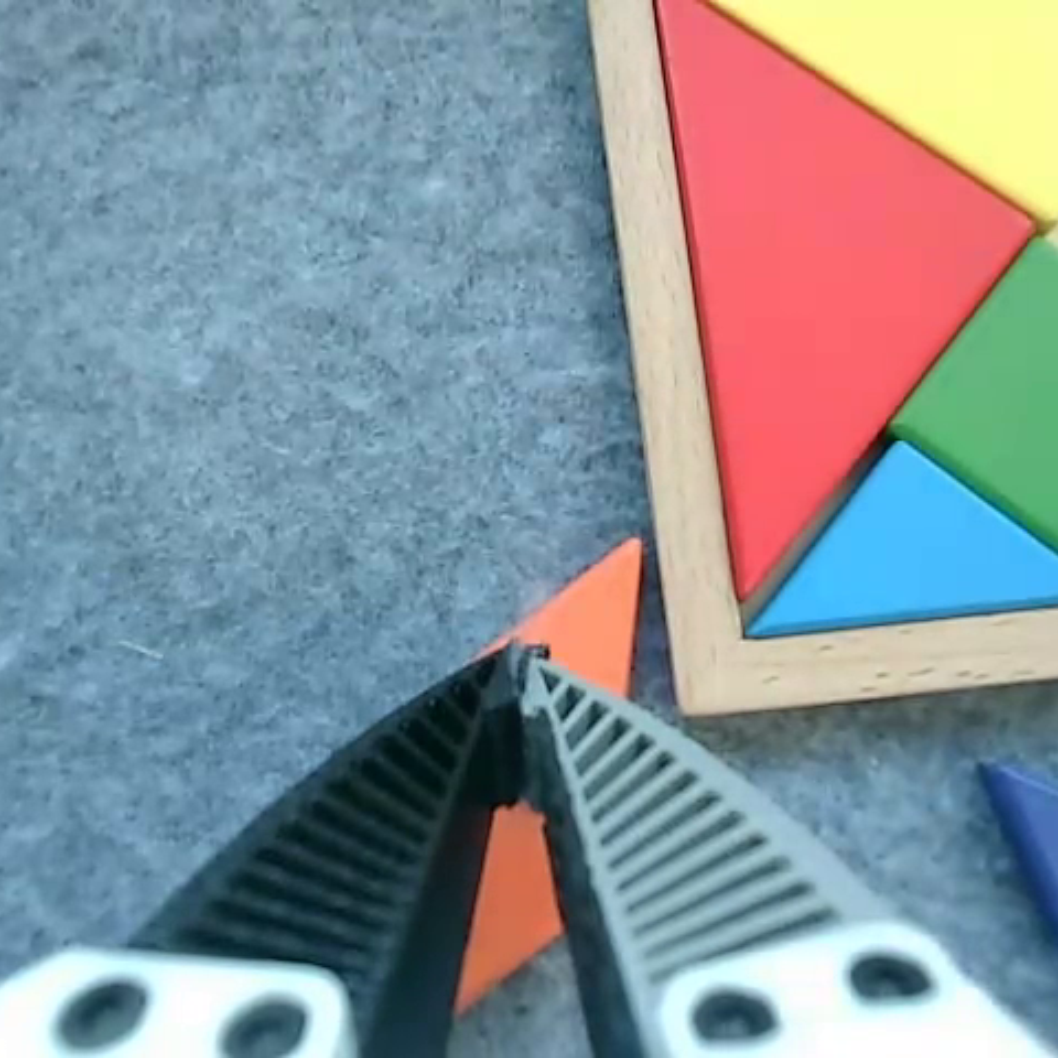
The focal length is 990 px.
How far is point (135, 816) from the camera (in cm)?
14.1
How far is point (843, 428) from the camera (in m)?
0.14
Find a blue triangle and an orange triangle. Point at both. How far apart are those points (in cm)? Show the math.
Blue triangle: pixel (913, 549), depth ≈ 13.3 cm
Orange triangle: pixel (585, 627), depth ≈ 13.4 cm
Offset in the image plane ≈ 4.5 cm
Depth offset = 13.4 − 13.3 = 0.1 cm
Straight-line distance = √(offset in the image plane² + depth offset²) = √(4.5² + 0.1²) = 4.5 cm
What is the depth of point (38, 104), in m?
0.16
